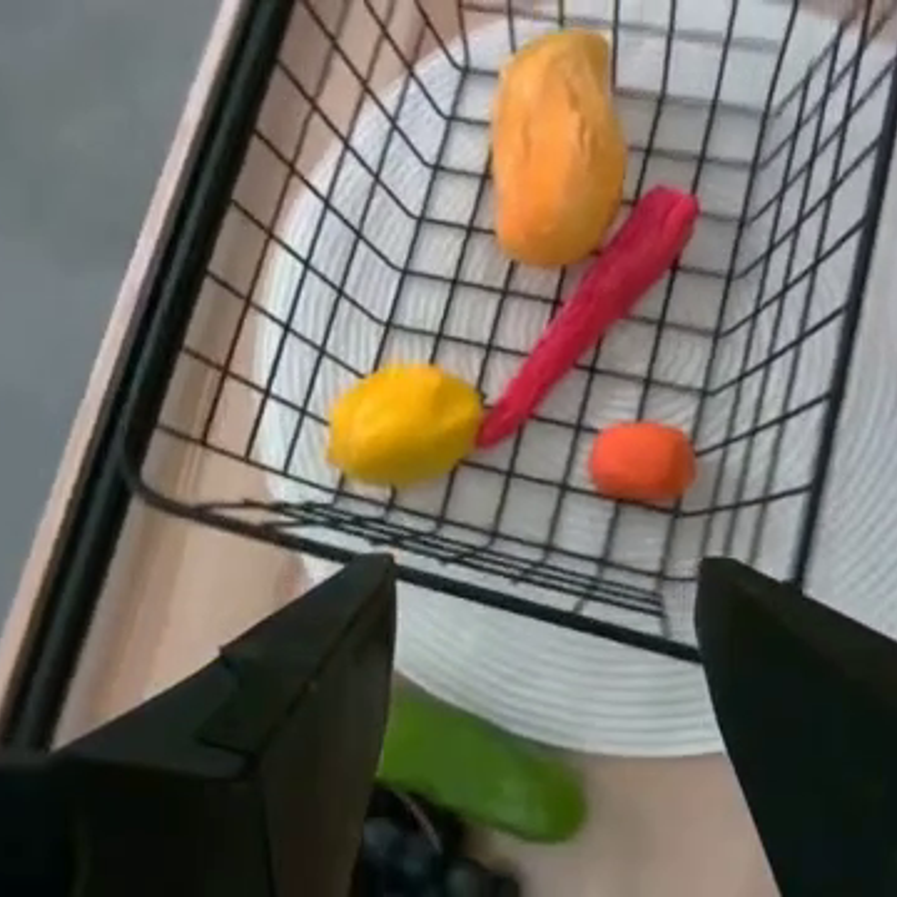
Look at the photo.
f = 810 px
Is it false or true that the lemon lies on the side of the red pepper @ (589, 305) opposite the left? false
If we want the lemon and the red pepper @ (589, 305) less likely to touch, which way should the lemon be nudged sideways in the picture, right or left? left
